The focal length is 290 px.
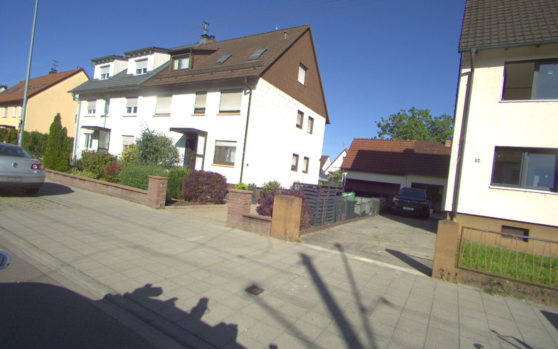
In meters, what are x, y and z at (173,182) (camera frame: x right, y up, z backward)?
(-4.11, -0.01, -11.10)

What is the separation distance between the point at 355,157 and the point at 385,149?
8.71 ft

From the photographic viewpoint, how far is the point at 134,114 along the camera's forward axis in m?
20.1

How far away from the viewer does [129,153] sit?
1536cm

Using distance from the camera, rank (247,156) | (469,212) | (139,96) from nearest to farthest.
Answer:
(469,212) < (247,156) < (139,96)

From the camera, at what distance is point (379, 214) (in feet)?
49.1

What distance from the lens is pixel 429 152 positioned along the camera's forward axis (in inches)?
922

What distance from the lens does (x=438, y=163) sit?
876 inches

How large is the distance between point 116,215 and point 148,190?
12.8 ft

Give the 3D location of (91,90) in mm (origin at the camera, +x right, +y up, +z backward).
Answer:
(-14098, 6626, -21454)

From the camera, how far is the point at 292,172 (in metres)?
18.4

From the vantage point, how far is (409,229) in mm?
10950

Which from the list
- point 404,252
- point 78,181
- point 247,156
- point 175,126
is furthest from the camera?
point 175,126

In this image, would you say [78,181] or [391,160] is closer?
[78,181]

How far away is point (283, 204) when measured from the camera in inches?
257

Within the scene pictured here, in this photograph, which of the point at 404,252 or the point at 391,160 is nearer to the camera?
the point at 404,252

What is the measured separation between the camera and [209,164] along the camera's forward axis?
16.0 m

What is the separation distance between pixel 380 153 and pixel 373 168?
6.34 feet

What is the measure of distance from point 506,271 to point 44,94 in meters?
40.3

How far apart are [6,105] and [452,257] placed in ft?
152

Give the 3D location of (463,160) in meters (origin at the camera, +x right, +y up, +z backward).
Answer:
(6.21, 0.70, -9.73)

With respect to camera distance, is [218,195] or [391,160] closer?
[218,195]

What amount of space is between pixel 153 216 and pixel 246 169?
7.29 metres
